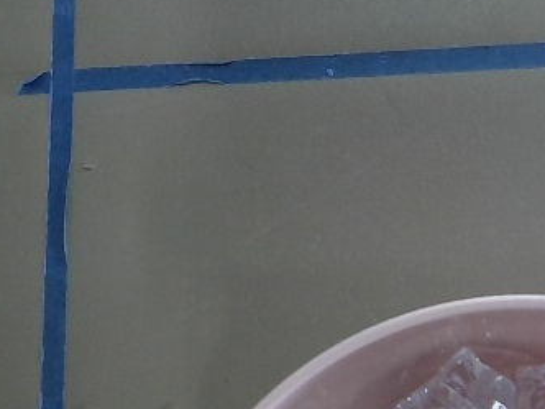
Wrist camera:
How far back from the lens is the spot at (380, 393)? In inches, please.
The distance from the camera to the spot at (380, 393) is 9.9 inches.
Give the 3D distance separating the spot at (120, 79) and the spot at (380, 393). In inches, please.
From the spot at (120, 79) to the spot at (380, 393) it is 6.7 inches.
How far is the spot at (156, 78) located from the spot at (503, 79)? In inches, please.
A straight line from the spot at (156, 78) to the spot at (503, 79) would be 5.7 inches long.
